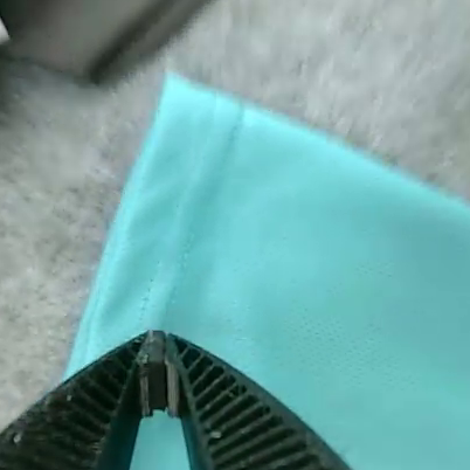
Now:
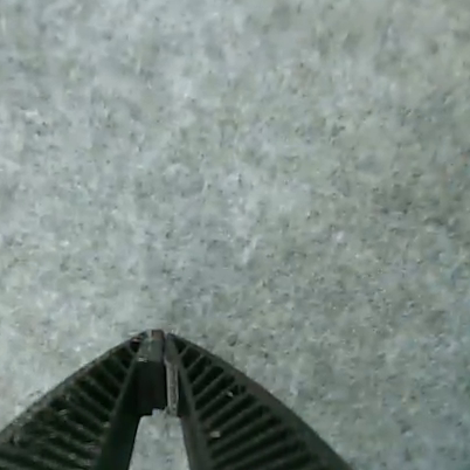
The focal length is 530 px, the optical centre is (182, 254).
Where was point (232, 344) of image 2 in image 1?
out of view
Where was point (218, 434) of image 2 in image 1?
on the gripper
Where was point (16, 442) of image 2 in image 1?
on the gripper
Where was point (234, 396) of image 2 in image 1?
on the gripper
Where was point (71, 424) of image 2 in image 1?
on the gripper
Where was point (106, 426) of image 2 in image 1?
on the gripper
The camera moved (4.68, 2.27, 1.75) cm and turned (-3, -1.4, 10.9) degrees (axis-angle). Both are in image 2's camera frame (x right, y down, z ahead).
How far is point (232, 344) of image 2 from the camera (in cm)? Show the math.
Match in image 1: out of view, so can't triangulate
Estimated depth ~ 12.8 cm
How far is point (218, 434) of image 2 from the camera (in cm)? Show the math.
Match in image 1: it moves with the camera, so can't triangulate
Estimated depth ~ 9.2 cm
